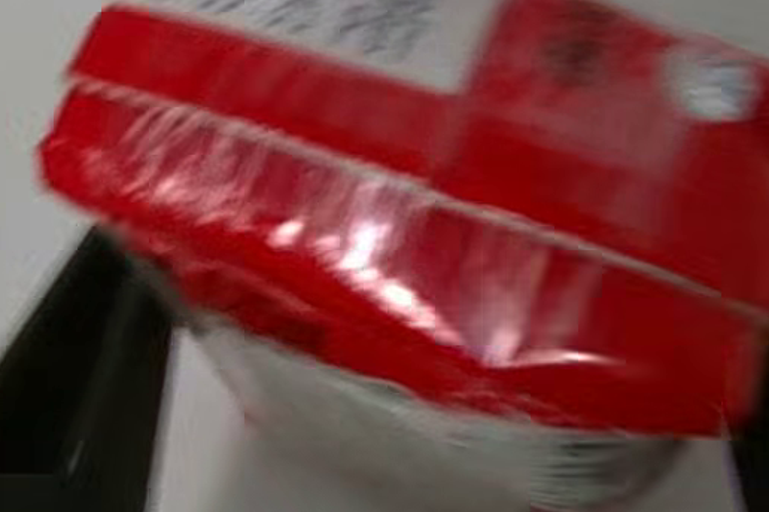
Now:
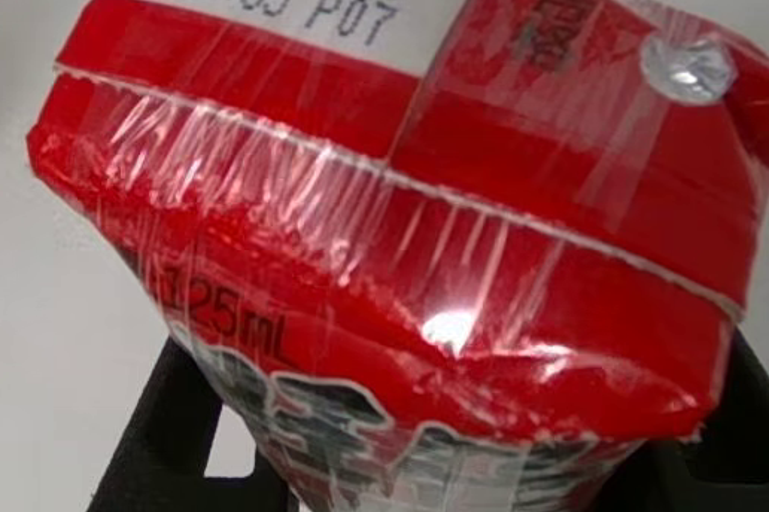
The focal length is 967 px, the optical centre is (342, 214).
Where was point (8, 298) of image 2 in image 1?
out of view
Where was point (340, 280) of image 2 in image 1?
moved
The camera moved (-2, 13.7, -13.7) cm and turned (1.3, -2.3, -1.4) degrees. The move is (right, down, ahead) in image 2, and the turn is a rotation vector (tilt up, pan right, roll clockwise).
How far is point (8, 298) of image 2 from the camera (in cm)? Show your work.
In image 1: out of view, so can't triangulate
Estimated depth ≈ 25.2 cm
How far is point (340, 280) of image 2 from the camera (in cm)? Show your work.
In image 1: it moved, so can't triangulate
Estimated depth ≈ 6.7 cm
